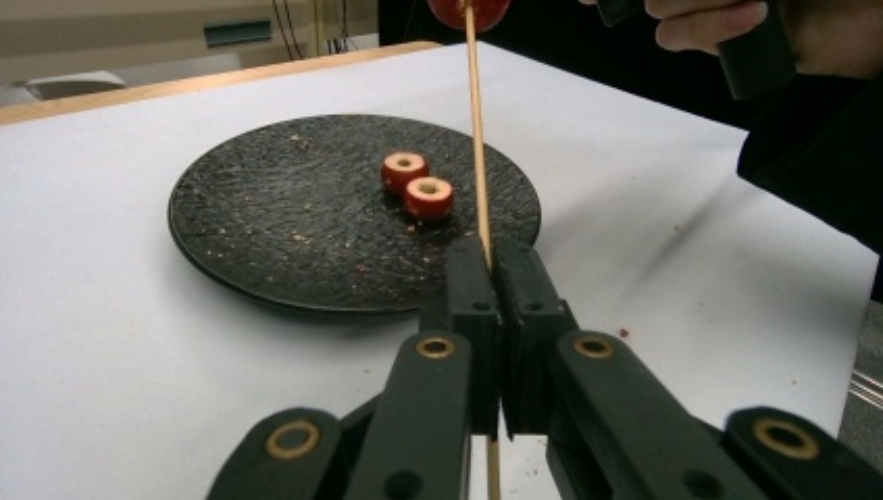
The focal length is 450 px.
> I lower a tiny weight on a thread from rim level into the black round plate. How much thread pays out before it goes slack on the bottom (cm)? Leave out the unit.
1.4
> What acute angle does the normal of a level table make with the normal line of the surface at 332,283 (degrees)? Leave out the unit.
16
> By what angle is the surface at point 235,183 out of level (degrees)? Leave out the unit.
15
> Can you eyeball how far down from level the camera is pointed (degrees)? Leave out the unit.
38
